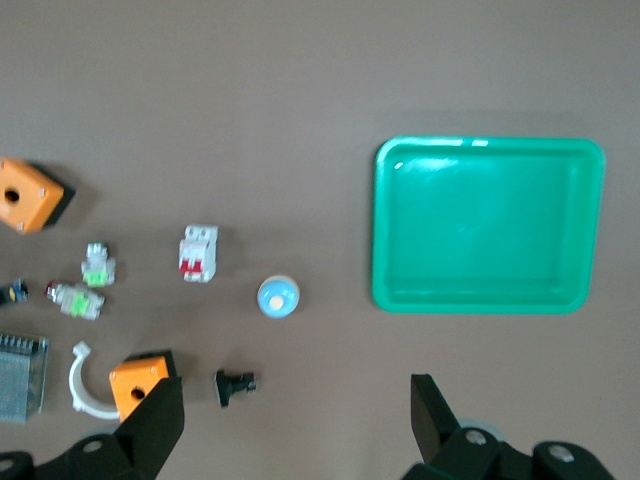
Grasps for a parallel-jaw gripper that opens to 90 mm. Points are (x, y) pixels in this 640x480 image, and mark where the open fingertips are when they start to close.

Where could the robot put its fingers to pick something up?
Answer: [[254, 285], [303, 302]]

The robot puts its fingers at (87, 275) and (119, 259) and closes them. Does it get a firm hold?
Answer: Yes

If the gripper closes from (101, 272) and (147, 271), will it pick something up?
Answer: No

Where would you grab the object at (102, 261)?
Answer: [[79, 263], [125, 262]]

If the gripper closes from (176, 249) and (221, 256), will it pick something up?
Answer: Yes

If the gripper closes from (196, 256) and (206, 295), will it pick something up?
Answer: No

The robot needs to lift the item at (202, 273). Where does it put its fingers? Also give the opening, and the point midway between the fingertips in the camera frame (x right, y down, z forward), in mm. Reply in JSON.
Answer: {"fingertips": [[194, 224], [203, 283]], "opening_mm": 88, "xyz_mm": [-181, 19, 567]}

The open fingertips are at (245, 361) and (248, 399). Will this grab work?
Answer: Yes

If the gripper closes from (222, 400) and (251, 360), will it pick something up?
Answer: No

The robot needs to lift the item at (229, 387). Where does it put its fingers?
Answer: [[211, 371], [261, 389]]

